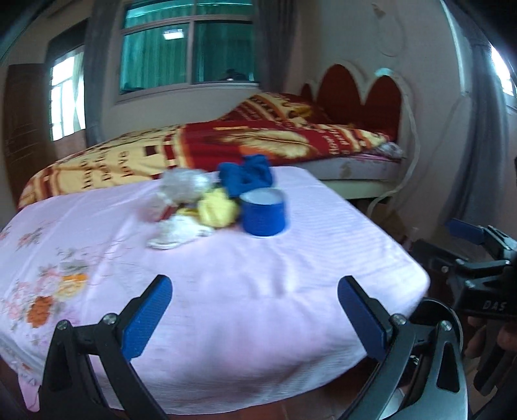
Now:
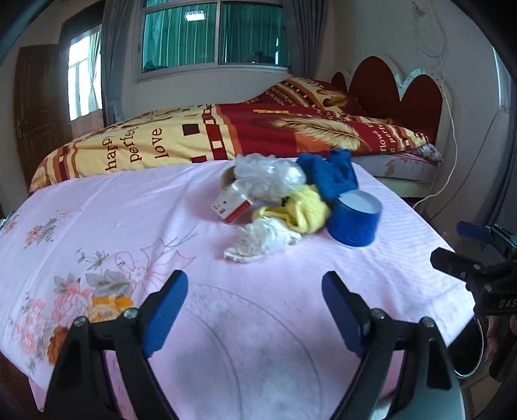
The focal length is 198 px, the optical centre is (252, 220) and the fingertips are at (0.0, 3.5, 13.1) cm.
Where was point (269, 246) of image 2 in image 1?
[179, 236]
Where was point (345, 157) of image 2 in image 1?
[259, 161]
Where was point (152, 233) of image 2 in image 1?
[108, 233]
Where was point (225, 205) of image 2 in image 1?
[157, 208]
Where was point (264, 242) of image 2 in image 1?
[172, 232]
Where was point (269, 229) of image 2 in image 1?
[177, 223]
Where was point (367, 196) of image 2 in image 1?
[274, 192]
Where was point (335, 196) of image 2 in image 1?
[238, 194]
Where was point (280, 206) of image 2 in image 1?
[194, 206]
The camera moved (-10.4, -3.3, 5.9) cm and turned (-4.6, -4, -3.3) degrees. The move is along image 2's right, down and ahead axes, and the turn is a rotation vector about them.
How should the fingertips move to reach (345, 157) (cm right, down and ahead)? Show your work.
Same point in image 1: (259, 161)
Lens distortion: too large to triangulate
Depth by eye ≈ 27.7 cm
Right of the camera ≈ 14.8 cm
Down from the camera ≈ -9.9 cm
Offset = (right, down, depth) - fingertips = (14.8, -9.9, 27.7) - (0.0, 3.5, 13.1) = (14.8, -13.4, 14.6) cm
Between the fingers? no
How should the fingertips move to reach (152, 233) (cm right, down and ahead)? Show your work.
Same point in image 1: (108, 233)
Lens distortion: too large to triangulate
Depth by eye ≈ 25.7 cm
Right of the camera ≈ -14.4 cm
Down from the camera ≈ 1.9 cm
Offset = (right, down, depth) - fingertips = (-14.4, 1.9, 25.7) - (0.0, 3.5, 13.1) = (-14.4, -1.6, 12.6) cm
Between the fingers? no
